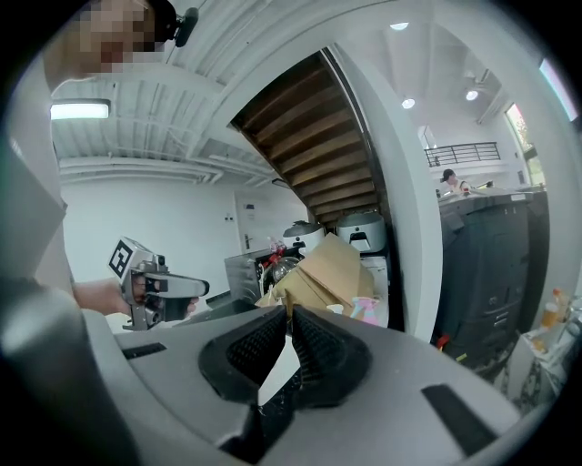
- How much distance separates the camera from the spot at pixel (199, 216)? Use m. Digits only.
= 2.18
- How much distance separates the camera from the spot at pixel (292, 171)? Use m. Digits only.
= 2.01
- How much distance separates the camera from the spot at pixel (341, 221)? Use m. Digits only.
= 1.51
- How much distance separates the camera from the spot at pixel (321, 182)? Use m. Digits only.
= 2.15
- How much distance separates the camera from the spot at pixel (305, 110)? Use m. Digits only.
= 1.18
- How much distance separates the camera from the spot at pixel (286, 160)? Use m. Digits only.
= 1.91
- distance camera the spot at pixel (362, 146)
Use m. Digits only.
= 1.42
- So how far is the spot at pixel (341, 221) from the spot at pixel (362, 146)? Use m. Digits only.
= 1.01
